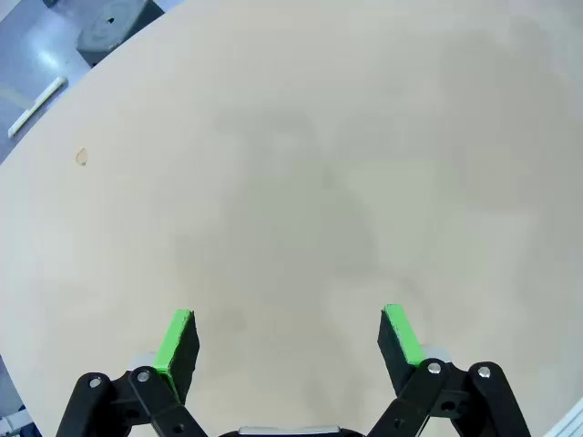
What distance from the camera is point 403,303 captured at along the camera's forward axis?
0.24 m

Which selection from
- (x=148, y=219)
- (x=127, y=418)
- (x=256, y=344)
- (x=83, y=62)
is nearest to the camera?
(x=127, y=418)

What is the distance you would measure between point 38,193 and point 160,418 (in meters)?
0.33

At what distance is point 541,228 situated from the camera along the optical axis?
231mm

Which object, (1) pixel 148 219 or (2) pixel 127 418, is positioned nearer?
(2) pixel 127 418

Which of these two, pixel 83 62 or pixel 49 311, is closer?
pixel 49 311

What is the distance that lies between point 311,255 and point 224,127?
5.13 inches

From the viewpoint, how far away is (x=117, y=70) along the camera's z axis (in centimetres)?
29.4

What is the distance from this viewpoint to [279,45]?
275 millimetres

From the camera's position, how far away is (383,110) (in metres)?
0.26

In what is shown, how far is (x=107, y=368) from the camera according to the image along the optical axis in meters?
0.26

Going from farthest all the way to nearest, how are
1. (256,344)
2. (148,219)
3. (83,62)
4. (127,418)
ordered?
(83,62) > (148,219) > (256,344) > (127,418)

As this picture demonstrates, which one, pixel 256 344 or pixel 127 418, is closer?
pixel 127 418

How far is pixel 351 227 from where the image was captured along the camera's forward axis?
249 mm

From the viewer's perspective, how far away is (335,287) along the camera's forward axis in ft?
0.80

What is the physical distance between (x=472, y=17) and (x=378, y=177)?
0.22 meters

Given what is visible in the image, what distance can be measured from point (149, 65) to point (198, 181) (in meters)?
0.14

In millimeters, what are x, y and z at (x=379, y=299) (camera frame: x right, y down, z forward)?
(67, 57, 240)

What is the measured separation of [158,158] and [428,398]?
27.2 centimetres

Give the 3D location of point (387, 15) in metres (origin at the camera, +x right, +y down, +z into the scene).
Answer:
(0.095, -0.205, 0.269)

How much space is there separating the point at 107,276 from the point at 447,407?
0.28 m

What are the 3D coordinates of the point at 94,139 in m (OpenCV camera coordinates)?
(-0.198, -0.085, 0.286)

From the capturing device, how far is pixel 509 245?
23.3 cm
